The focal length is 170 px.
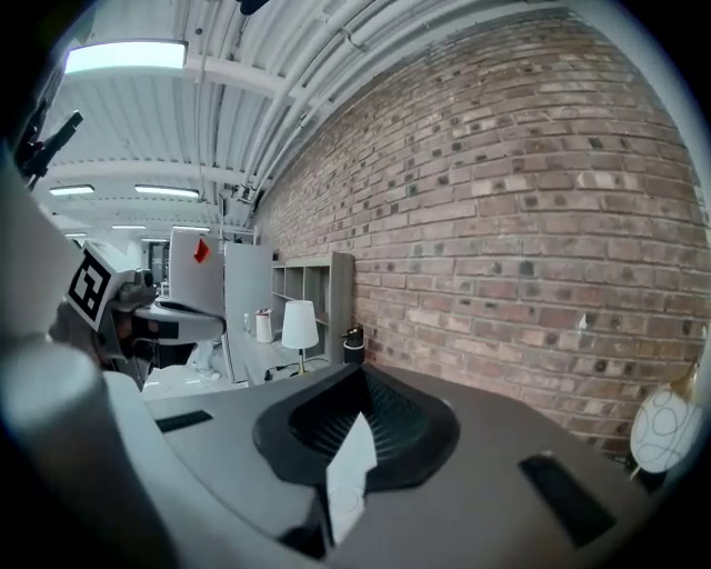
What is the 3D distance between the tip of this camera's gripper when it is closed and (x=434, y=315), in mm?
498

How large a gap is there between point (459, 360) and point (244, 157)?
10.369 ft

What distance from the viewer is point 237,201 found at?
261.4 centimetres

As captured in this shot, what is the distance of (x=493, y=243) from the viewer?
0.390 m

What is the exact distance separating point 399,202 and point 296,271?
85.6 centimetres

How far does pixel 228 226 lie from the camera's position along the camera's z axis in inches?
158.25

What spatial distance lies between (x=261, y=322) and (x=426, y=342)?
103.9cm

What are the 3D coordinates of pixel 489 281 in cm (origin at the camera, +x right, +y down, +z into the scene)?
(36.6, -0.6, 40.4)

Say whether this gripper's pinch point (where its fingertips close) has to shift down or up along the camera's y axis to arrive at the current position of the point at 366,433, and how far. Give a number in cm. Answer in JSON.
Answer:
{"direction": "down", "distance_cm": 41.4}

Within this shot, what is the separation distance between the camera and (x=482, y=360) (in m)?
0.407

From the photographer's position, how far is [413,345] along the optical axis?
0.584 meters

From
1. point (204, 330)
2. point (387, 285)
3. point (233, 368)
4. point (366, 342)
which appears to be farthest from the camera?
point (233, 368)

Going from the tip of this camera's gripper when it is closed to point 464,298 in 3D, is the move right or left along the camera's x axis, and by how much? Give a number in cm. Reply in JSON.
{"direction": "right", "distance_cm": 32.5}

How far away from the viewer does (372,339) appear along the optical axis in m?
0.735

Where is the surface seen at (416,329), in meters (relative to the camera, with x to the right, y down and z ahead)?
(0.207, 0.165, 0.580)

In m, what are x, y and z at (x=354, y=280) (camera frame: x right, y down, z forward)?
(-0.018, -0.017, 0.820)

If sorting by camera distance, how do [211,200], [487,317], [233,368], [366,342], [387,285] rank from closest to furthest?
1. [487,317]
2. [387,285]
3. [366,342]
4. [233,368]
5. [211,200]

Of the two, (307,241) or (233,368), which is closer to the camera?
(307,241)

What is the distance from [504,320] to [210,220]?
6.141 metres

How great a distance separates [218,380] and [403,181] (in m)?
2.816

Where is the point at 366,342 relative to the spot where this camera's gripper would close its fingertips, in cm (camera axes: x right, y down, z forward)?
(4.2, 22.5, 66.2)

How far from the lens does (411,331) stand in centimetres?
59.2

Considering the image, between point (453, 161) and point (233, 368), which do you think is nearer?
point (453, 161)

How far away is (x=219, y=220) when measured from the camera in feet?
12.608

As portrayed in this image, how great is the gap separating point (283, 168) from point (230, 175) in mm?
1203

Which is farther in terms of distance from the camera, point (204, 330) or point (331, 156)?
point (331, 156)

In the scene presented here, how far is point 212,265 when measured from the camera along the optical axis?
4.040 feet
